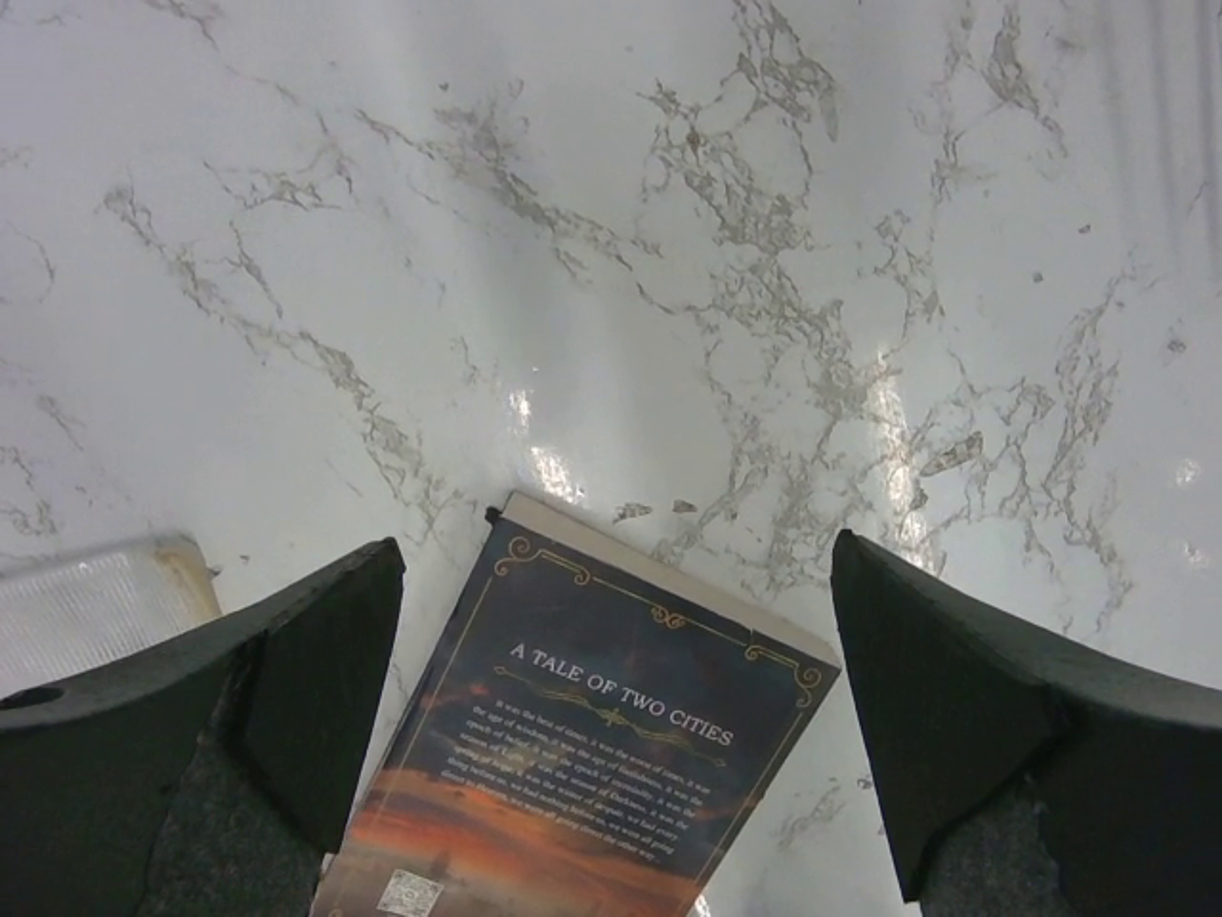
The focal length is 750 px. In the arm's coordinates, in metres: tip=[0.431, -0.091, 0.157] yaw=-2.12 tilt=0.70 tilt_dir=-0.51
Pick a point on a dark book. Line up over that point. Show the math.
Dark book: at (608, 707)
Going straight down, the gripper lands at: (630, 445)
Error right in the image ≈ -0.010 m
Error up in the image ≈ -0.101 m
Image right, in the arm's axes = (cos(yaw), sin(yaw)) = (cos(-2.12), sin(-2.12)) = (-0.522, -0.853)
Image up, in the arm's axes = (-sin(yaw), cos(yaw)) = (0.853, -0.522)
Move = error right * image right + error up * image up = -0.010 * (-0.522, -0.853) + (-0.101) * (0.853, -0.522) = (-0.081, 0.061) m
Goal = tip + move = (0.431, -0.091) + (-0.081, 0.061) = (0.350, -0.030) m
Length of the move = sqrt((-0.081)^2 + 0.061^2) = 0.101 m
Lined up already (within 0.02 m)? 0.101 >= 0.02, so no
